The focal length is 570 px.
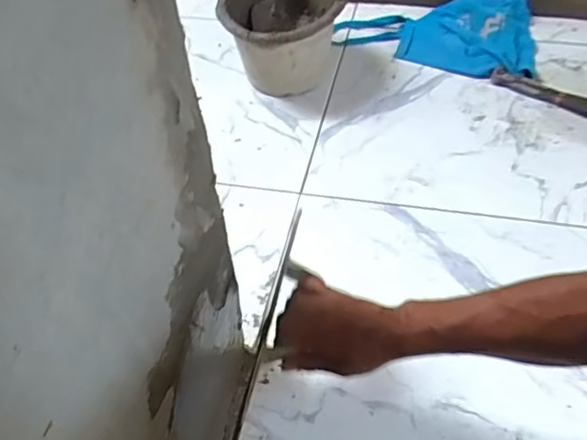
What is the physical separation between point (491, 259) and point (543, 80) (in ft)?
1.571

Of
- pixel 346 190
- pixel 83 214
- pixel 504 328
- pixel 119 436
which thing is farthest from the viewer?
pixel 346 190

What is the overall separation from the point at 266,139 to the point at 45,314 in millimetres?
765

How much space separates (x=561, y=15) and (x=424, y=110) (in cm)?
44.3

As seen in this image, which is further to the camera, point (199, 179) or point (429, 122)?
point (429, 122)

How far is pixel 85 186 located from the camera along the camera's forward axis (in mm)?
302

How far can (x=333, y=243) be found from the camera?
838 mm

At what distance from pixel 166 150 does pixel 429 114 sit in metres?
0.732

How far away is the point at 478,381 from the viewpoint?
678 millimetres

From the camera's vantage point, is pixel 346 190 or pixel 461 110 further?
pixel 461 110

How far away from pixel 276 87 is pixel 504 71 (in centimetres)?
42.9

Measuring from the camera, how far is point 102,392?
348 millimetres

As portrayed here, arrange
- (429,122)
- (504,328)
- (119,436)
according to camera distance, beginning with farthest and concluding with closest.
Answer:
(429,122) → (504,328) → (119,436)

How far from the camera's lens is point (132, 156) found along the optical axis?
1.149 ft

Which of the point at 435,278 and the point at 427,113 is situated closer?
the point at 435,278

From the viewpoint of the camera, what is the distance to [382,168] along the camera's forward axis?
3.097 feet

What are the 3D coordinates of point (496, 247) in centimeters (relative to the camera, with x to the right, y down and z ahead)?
(29.6, 4.2, 83.2)

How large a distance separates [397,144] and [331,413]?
0.505 m

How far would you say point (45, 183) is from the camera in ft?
0.879

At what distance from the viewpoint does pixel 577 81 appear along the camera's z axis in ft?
3.637

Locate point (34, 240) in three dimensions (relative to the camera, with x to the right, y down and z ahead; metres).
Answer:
(-0.122, 0.010, 0.267)

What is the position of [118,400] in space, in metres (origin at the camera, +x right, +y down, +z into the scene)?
(-0.116, 0.120, 0.369)

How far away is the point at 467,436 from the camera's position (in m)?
0.635
